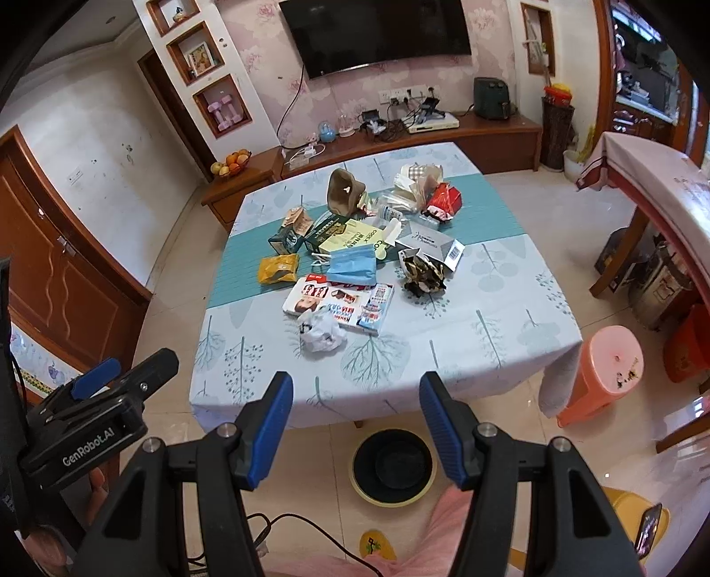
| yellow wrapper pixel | (277, 269) |
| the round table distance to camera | no round table visible |
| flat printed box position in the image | (339, 303) |
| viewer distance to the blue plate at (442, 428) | not found |
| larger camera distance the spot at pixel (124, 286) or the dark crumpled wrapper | the spot at pixel (124, 286) |
